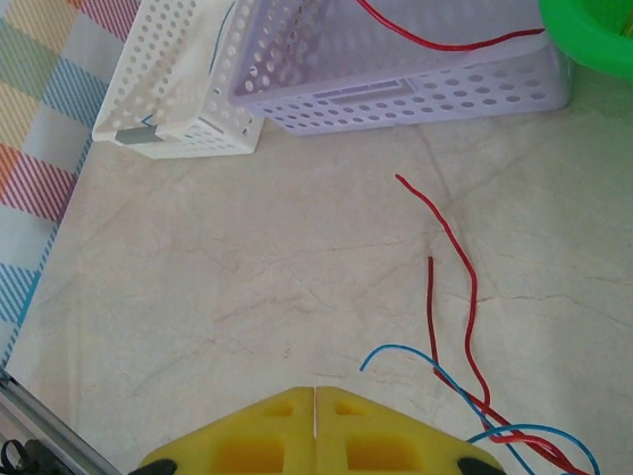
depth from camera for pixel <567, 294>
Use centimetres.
25.8 centimetres
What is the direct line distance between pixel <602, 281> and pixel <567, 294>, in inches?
0.7 inches
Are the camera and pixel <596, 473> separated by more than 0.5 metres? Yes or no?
no
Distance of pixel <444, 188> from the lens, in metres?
0.325 metres
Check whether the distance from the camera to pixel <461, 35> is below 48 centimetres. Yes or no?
yes
